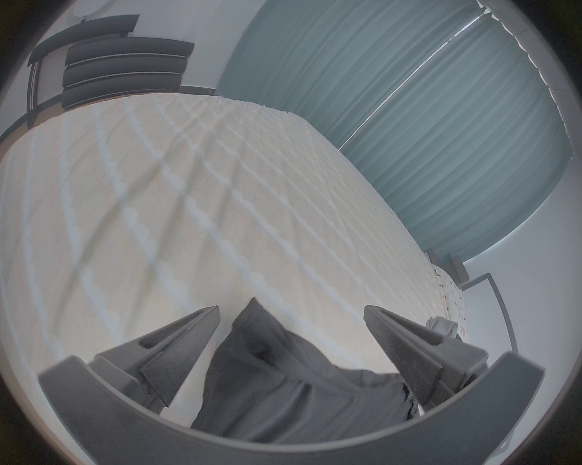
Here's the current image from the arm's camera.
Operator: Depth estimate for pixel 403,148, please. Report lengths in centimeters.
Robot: roughly 100.5 cm
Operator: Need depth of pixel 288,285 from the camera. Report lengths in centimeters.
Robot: roughly 20.9 cm
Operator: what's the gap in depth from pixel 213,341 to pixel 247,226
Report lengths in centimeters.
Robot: roughly 10.2 cm
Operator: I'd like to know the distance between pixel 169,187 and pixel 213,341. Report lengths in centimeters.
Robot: roughly 19.8 cm
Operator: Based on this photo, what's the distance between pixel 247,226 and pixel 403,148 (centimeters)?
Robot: roughly 142.3 cm
